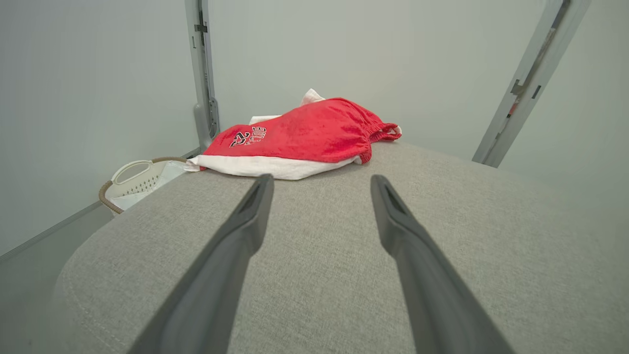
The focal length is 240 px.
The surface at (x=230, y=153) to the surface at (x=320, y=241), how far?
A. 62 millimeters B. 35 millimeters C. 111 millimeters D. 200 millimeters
D
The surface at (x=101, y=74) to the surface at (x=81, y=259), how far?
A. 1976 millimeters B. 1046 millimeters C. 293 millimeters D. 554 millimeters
D
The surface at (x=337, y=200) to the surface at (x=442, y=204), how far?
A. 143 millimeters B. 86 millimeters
A
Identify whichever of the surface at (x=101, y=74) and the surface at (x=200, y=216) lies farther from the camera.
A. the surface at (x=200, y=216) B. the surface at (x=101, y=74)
B
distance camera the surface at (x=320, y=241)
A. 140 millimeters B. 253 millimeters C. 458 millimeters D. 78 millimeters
B
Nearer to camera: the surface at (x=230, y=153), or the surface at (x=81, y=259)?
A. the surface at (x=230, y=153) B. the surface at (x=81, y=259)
B
